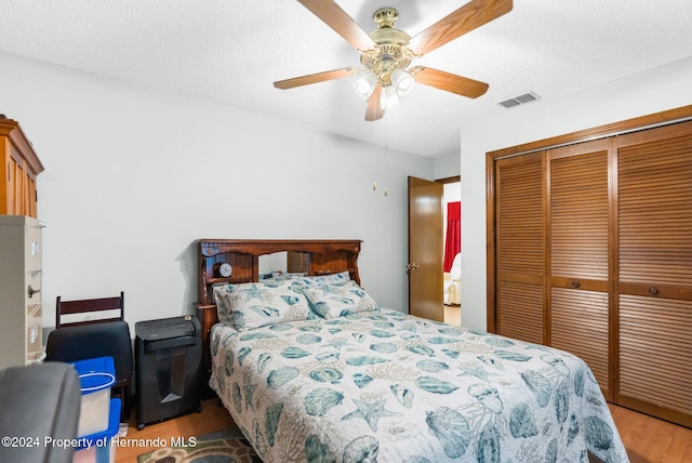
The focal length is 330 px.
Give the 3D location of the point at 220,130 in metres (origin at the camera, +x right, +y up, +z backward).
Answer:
(-1.11, 0.89, -2.93)

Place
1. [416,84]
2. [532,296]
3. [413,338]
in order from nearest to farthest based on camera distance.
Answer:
[413,338]
[416,84]
[532,296]

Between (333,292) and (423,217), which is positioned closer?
(333,292)

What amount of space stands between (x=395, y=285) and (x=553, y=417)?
2641mm

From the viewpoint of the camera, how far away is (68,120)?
230 centimetres

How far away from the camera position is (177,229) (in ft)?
8.92

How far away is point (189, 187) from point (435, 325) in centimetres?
226

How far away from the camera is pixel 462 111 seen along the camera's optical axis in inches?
123

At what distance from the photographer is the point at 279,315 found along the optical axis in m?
2.56

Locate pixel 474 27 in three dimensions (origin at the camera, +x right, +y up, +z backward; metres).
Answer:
(0.55, 0.87, -1.42)

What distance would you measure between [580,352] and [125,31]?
3915 millimetres

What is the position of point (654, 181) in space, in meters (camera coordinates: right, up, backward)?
(2.21, 0.36, -2.38)

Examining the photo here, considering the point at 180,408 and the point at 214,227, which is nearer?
the point at 180,408

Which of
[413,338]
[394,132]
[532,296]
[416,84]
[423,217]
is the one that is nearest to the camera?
[413,338]

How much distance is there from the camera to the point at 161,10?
1.73m

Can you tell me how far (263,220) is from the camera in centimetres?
319

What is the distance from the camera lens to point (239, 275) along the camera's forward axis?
2.98 meters

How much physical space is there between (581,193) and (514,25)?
1575 mm

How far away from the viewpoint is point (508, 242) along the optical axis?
10.6 feet

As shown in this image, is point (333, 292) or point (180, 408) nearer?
point (180, 408)

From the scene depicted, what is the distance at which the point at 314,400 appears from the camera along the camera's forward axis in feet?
4.54

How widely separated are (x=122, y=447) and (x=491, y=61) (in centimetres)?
339

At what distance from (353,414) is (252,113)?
2.73m
